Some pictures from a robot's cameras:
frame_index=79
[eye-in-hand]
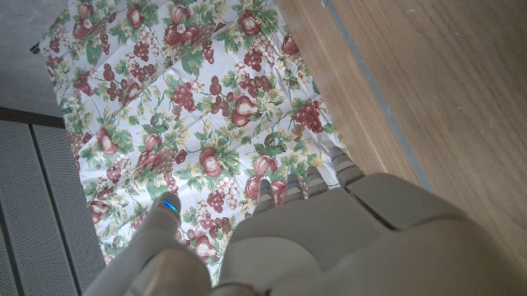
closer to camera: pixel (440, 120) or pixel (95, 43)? Pixel (440, 120).
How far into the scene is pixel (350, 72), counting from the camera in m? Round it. ~0.30 m.
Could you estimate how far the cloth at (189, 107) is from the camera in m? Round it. ~0.62 m.
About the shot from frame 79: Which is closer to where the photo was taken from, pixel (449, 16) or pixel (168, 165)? Pixel (449, 16).
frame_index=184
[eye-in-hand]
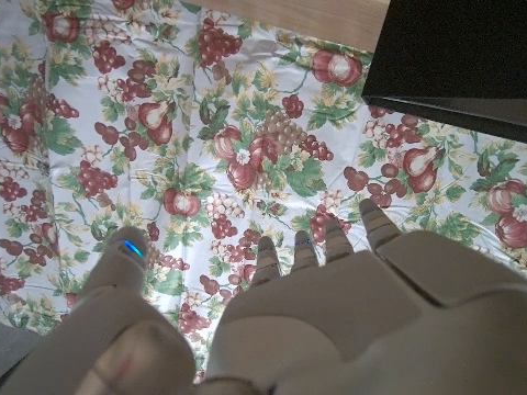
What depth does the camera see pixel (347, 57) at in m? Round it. ~0.49 m.
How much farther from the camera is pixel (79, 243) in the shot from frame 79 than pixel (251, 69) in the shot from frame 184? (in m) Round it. 0.62 m.
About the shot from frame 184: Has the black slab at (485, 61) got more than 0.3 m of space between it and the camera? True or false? False.
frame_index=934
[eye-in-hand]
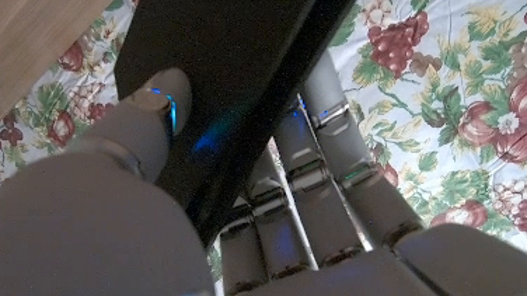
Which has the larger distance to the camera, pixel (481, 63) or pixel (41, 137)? Pixel (41, 137).
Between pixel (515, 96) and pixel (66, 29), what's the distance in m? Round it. ~0.75 m.
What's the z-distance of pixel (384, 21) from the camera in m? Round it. ~0.53 m.
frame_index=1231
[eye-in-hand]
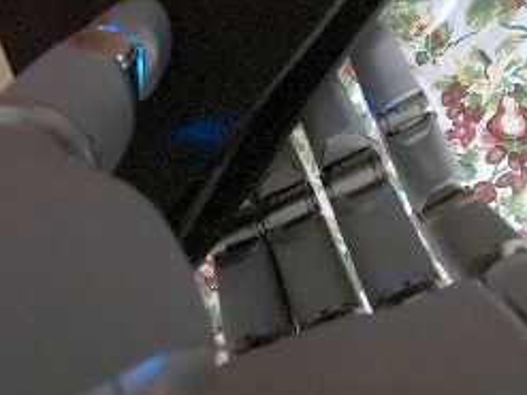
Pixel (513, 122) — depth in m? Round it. ~0.73 m.
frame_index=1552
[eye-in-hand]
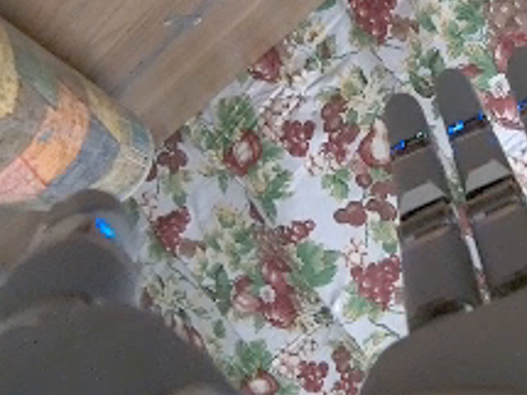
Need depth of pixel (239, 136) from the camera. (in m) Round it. ~0.97 m.
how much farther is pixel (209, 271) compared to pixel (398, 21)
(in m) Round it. ~0.36 m.
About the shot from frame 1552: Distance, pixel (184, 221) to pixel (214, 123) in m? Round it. ~0.21 m.
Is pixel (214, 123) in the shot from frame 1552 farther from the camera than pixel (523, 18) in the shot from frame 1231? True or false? True.
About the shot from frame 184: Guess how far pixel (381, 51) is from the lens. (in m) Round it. ~0.23 m.
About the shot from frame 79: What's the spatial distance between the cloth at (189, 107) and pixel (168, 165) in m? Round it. ~0.19 m.
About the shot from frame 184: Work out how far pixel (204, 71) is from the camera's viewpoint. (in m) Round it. ~0.51 m.
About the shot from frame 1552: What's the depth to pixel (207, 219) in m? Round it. ~1.10 m.
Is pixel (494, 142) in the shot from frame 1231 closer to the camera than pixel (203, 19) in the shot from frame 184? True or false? False.
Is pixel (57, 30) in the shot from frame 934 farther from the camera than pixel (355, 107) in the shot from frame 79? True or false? True.
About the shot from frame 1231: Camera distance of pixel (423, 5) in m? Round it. ~0.69 m.
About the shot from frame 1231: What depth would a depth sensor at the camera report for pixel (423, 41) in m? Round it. ~0.71 m.
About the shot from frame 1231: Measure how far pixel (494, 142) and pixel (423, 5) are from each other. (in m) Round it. ~0.23 m.
